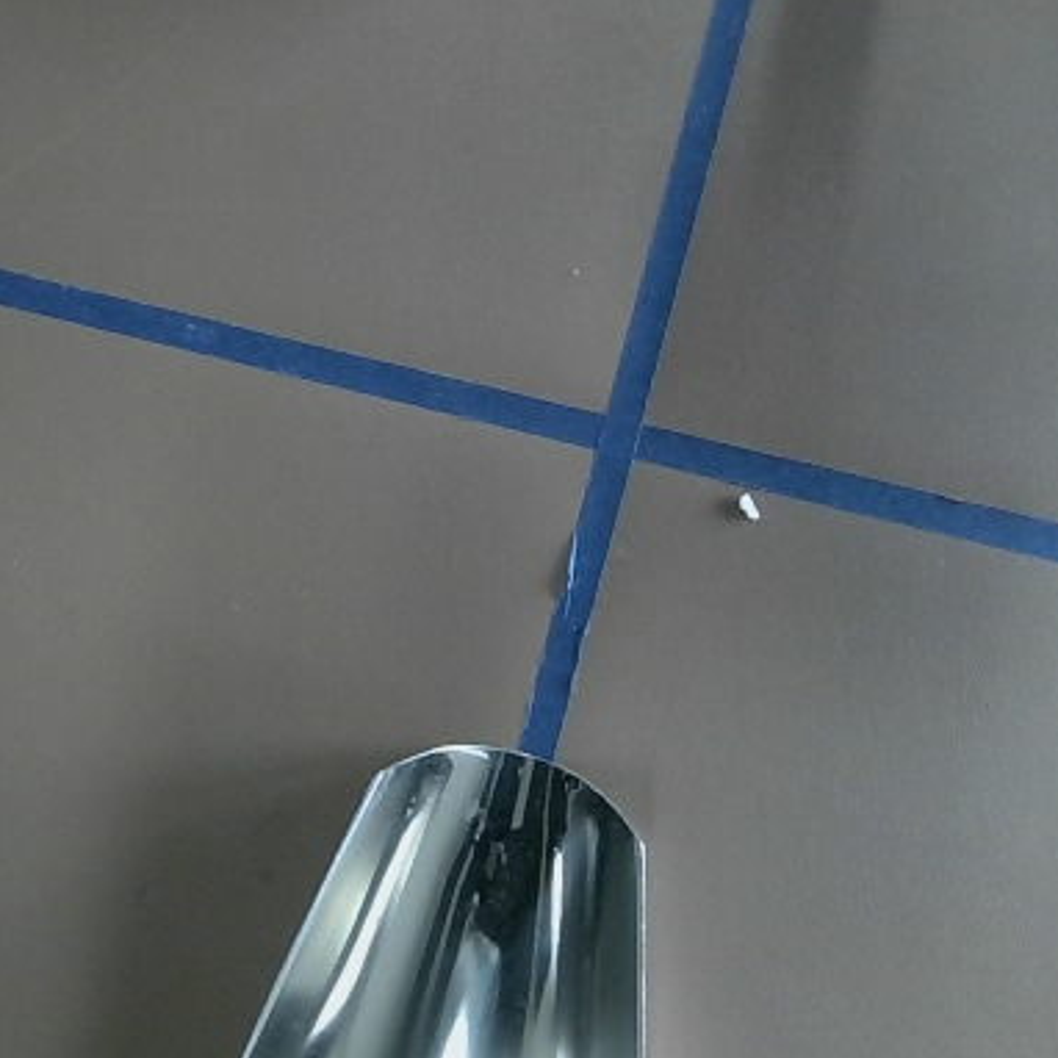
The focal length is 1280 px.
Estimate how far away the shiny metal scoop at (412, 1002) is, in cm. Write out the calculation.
Actual size ≈ 9.2 cm
Endpoints: (267, 1002), (641, 1002)
Size in the image = 641 - 267 = 374 px
Distance = focal length * actual size / size in the image = 1280 * 9.2 / 374 = 31.5 cm
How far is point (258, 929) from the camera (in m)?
0.341
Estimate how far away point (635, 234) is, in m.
0.352
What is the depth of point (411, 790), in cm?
32.6
